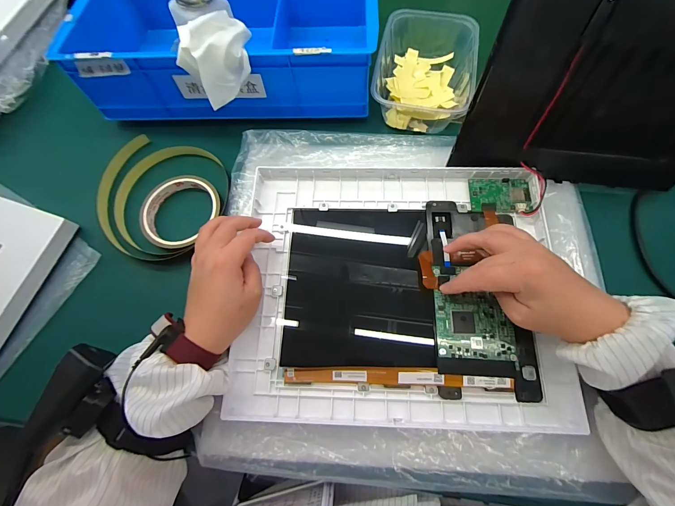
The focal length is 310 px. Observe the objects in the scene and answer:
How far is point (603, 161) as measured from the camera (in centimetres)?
33.7

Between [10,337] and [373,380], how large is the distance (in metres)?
0.373

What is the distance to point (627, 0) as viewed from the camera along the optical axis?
8.42 inches

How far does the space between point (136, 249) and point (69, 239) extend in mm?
79

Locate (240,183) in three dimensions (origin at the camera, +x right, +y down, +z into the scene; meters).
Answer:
(-0.111, -0.080, 0.361)

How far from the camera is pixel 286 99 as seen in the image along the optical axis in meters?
0.374

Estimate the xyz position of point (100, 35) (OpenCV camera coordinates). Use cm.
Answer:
(-29.5, -27.1, 39.4)

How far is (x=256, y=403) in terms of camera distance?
0.928 feet

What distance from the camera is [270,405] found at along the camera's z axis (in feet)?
0.917

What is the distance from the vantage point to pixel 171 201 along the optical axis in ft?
1.260

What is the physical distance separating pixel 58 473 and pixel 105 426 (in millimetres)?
43

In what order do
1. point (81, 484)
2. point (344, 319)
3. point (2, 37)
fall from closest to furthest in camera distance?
point (81, 484) → point (2, 37) → point (344, 319)

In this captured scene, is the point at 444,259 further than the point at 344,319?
No

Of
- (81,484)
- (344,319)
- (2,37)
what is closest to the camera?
(81,484)

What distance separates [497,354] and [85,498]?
331 millimetres

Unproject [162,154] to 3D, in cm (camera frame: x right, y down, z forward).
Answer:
(-22.0, -12.4, 39.6)

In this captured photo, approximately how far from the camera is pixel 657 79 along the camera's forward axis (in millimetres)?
255

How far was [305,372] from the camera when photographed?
0.279 m

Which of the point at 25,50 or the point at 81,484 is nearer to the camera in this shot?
the point at 81,484

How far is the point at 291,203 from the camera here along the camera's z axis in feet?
1.141

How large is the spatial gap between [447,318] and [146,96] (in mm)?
416

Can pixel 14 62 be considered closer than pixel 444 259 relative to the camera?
No

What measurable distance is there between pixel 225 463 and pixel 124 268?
232mm
